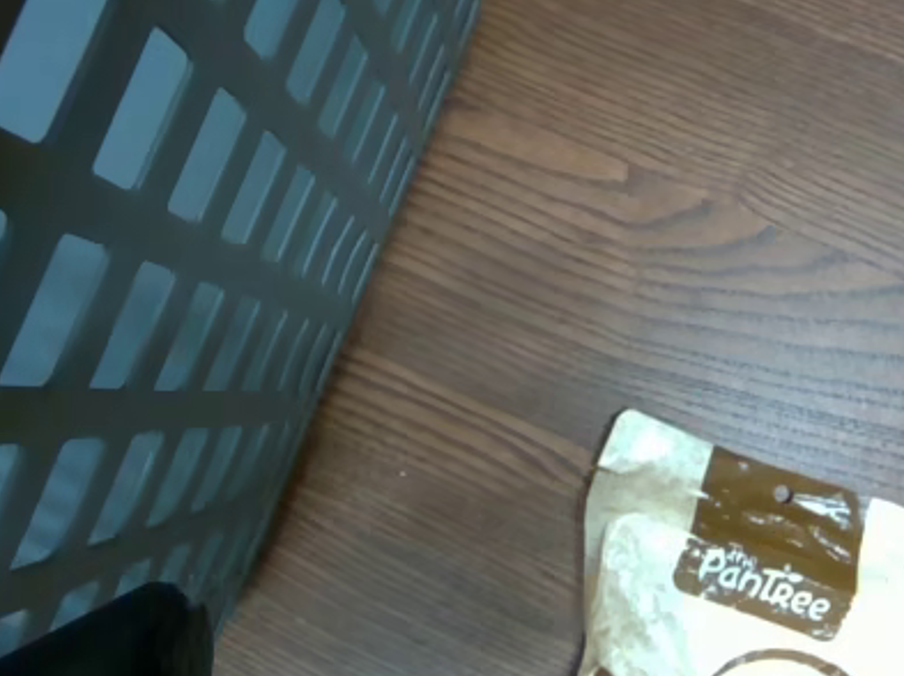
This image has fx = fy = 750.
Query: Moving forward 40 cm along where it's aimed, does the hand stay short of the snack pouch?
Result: No
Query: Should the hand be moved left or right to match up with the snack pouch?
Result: Right
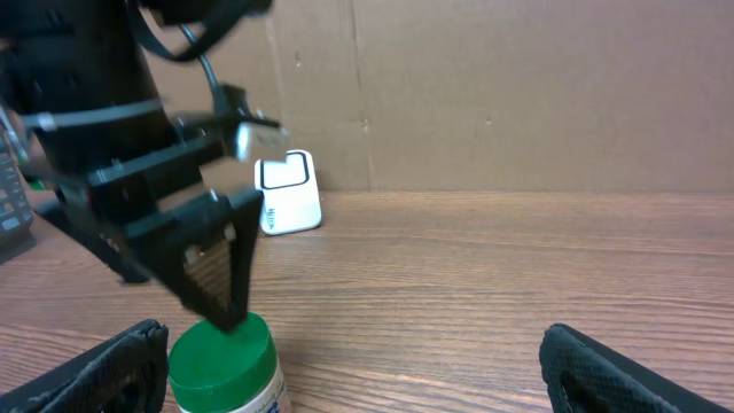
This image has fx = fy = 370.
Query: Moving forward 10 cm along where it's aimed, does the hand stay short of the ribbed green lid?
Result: No
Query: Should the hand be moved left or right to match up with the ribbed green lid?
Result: Left
